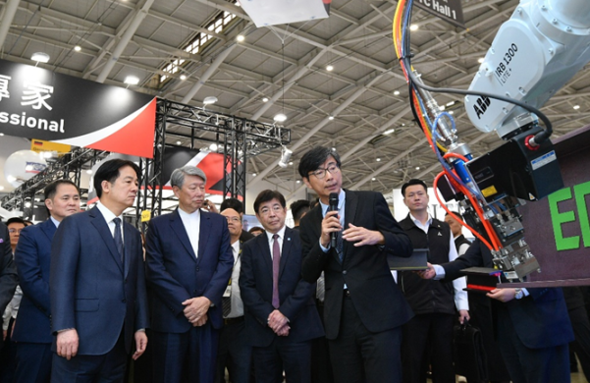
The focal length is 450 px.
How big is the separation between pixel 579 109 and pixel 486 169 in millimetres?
18460

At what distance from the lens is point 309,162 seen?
2.21 m

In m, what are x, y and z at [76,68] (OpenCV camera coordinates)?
(-5.97, -3.36, 12.51)

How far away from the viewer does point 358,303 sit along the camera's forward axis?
2.05 metres

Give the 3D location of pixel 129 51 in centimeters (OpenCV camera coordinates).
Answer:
(-429, -361, 1185)

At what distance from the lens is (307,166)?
2209 mm

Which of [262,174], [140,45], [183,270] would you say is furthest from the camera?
[262,174]

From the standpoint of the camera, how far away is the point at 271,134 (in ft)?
36.3

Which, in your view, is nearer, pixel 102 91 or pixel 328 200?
pixel 328 200

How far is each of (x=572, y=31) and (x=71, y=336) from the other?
2.15 meters

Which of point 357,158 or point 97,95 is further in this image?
point 357,158

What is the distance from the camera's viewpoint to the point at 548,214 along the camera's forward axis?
1.46 metres

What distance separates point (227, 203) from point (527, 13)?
314 cm

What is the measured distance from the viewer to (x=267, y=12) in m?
2.51

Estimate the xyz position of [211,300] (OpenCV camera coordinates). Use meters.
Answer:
(-0.46, 0.60, 2.49)

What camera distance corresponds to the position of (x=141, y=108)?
584 cm

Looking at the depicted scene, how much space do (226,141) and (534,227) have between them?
354 inches

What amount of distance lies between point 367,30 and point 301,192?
1166 centimetres

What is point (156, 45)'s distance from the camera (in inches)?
466

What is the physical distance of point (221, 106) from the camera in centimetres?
1508

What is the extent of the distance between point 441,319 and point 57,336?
7.64 ft

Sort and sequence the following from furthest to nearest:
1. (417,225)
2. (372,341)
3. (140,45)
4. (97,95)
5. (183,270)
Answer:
1. (140,45)
2. (97,95)
3. (417,225)
4. (183,270)
5. (372,341)

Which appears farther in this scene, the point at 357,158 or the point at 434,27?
the point at 357,158
